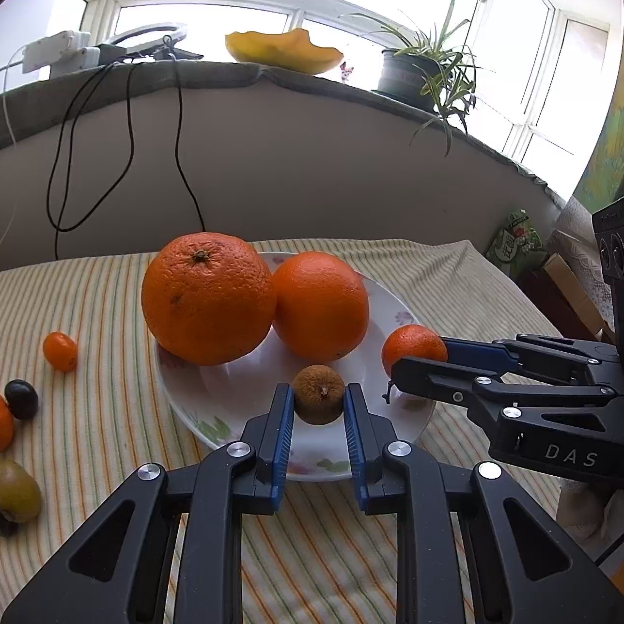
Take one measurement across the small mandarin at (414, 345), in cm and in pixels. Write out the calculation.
Physical size: about 3.5 cm
Edges: (380, 356), (441, 338)
Size in the image = sqrt((441 - 380)^2 + (356 - 338)^2) = 64 px
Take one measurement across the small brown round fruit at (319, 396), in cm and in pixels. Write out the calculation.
Physical size: about 2.7 cm
Edges: (315, 364), (323, 425)
Size in the image = sqrt((323 - 315)^2 + (425 - 364)^2) = 62 px
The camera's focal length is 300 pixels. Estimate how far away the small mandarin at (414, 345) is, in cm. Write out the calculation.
Depth = focal length * physical size / size in the image = 300 * 3.5 / 64 = 16.4 cm
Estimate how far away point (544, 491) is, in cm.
15.3
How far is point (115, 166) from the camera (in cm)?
27.8
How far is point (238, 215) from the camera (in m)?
0.424
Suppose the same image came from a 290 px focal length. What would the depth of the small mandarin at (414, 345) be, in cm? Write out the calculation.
Depth = focal length * physical size / size in the image = 290 * 3.5 / 64 = 15.9 cm
